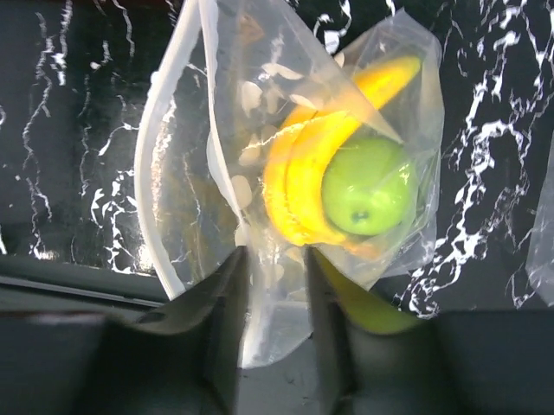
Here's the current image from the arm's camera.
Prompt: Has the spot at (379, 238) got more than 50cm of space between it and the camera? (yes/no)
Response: no

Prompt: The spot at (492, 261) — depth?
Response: about 35.2cm

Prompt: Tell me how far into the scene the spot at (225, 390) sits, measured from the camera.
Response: about 8.5cm

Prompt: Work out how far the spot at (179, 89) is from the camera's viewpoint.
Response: about 30.4cm

